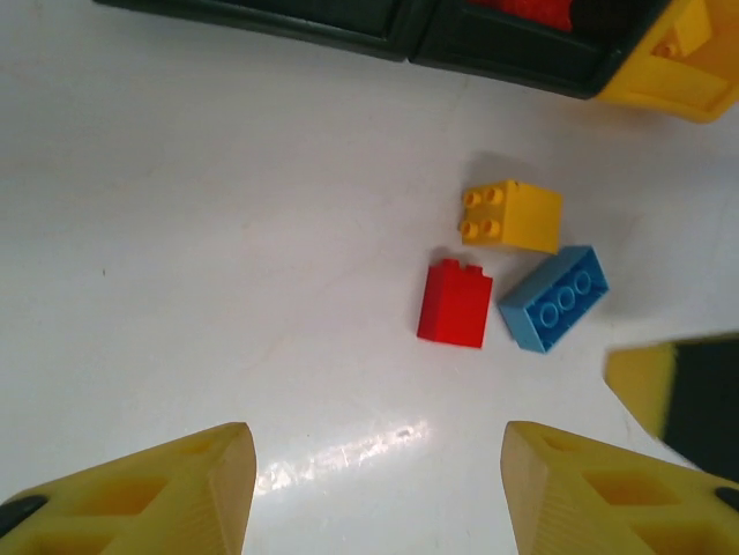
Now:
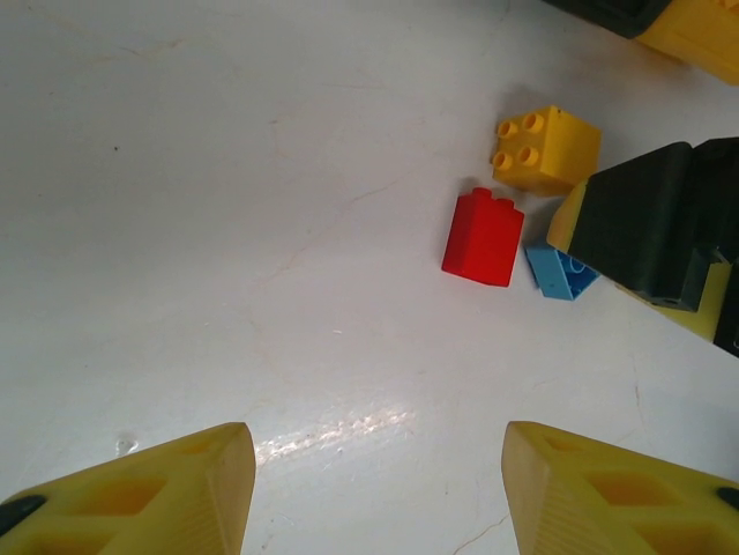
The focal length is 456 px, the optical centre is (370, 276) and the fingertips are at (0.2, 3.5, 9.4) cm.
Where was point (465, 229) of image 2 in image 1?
[436, 298]
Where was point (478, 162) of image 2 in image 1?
[446, 231]
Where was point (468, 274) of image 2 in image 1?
[442, 339]
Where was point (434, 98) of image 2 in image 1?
[398, 179]
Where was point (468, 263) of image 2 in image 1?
[441, 328]
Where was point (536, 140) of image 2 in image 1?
[497, 212]
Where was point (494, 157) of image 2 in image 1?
[461, 225]
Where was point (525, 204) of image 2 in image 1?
[495, 266]
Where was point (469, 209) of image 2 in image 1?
[438, 280]
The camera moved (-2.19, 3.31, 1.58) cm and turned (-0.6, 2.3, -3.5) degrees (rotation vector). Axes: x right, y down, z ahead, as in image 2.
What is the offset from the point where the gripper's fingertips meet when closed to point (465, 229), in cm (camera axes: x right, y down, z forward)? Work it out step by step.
Same point in image 1: (436, 298)
Lens distortion: small
Corrected for the turn = (436, 298) rotated by (0.6, -2.3, 3.5) degrees = (416, 297)
Shift in y = 297 - 229 = 68 px
Pixels from centre = 297 - 276 = 21 px
Depth = (focal length * move down - pixels from centre * move ahead) / shift = (456 * 3.31 - 21 * 1.58) / 68 = (1509.36 - 33.18) / 68 = 1476.18 / 68 = 21.7 cm
Right of the camera = (x - centre x) * depth / focal length = (465 - 370) * 21.7 / 456 = 4.5 cm
Down from the camera = (y - centre y) * depth / focal length = (229 - 276) * 21.7 / 456 = -2.2 cm
From the fingertips = (right, down, depth) - fingertips = (4.5, -2.2, 21.7) - (0.2, 3.5, 9.4) = (4.3, -5.7, 12.3) cm
Between the fingers? no
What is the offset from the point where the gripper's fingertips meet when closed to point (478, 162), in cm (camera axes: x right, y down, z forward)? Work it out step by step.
Same point in image 1: (446, 231)
Lens distortion: small
Corrected for the turn = (446, 231) rotated by (0.6, -2.3, 3.5) degrees = (430, 231)
Shift in y = 231 - 162 = 69 px
Pixels from centre = 231 - 276 = -45 px
Depth = (focal length * move down - pixels from centre * move ahead) / shift = (456 * 3.31 - (-45) * 1.58) / 69 = (1509.36 - (-71.1)) / 69 = 1580.46 / 69 = 22.9 cm
Right of the camera = (x - centre x) * depth / focal length = (478 - 370) * 22.9 / 456 = 5.4 cm
Down from the camera = (y - centre y) * depth / focal length = (162 - 276) * 22.9 / 456 = -5.7 cm
From the fingertips = (right, down, depth) - fingertips = (5.4, -5.7, 22.9) - (0.2, 3.5, 9.4) = (5.2, -9.2, 13.5) cm
Between the fingers? no
